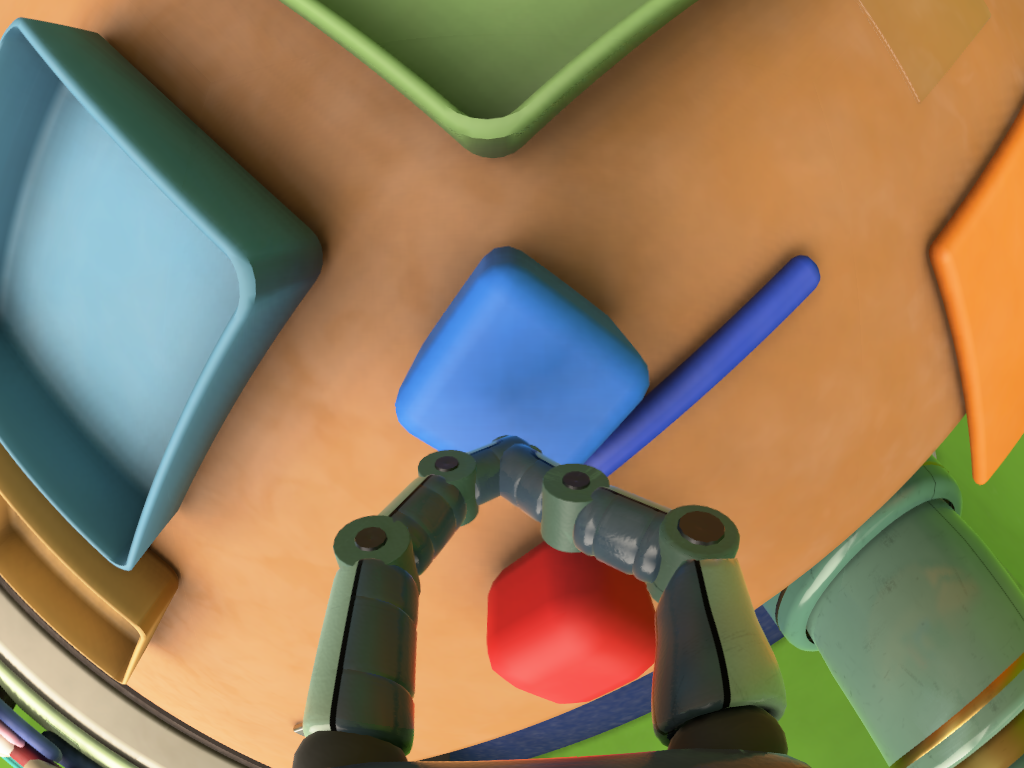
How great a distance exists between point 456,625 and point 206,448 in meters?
0.150

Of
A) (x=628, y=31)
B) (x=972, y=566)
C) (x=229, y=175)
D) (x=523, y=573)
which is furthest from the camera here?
(x=972, y=566)

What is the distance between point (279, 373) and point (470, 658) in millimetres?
188

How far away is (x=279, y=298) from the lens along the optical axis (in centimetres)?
10.7

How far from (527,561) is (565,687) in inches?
2.08

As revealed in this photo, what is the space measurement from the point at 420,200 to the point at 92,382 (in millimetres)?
181

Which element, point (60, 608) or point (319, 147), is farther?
point (60, 608)

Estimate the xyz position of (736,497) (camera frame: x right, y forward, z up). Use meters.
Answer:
(0.100, 0.178, -0.051)

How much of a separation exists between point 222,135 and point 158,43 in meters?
0.059

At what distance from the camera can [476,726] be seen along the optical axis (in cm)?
26.6

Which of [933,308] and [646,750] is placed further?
[646,750]

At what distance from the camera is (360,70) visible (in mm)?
110

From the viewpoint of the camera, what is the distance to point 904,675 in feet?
0.589

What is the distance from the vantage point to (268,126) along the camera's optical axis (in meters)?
0.115

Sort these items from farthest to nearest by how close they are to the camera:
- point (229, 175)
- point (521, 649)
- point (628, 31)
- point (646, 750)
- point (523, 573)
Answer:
point (646, 750) → point (523, 573) → point (521, 649) → point (229, 175) → point (628, 31)

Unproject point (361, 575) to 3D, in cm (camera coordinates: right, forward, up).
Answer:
(-2.0, 5.2, -2.5)

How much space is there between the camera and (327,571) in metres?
0.192

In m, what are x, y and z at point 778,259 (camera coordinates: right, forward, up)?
(0.095, 0.136, 0.045)

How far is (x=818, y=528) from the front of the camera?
7.50 inches

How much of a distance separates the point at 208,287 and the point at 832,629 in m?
0.469

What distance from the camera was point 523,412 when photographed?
0.102 meters

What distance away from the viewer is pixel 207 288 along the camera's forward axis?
13.2 centimetres

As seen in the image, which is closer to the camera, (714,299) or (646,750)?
(714,299)
